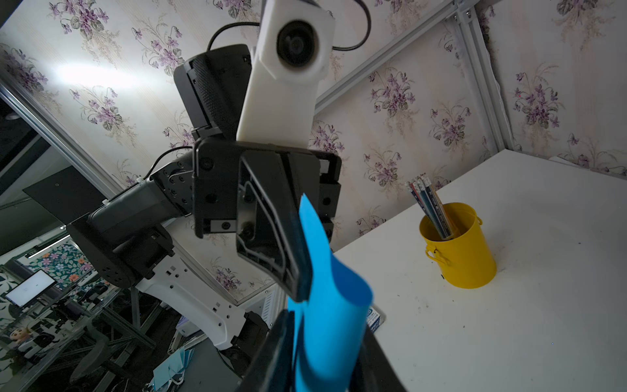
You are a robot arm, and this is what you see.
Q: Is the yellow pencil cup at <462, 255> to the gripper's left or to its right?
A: That's right.
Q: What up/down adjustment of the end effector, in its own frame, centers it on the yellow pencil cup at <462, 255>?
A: It's 6.2 in down in the gripper's frame.
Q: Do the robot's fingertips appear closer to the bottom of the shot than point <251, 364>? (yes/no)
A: No.
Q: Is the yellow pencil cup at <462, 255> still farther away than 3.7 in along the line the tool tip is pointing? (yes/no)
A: yes
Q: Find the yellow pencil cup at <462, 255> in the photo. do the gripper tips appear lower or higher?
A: The gripper tips are lower in the photo.
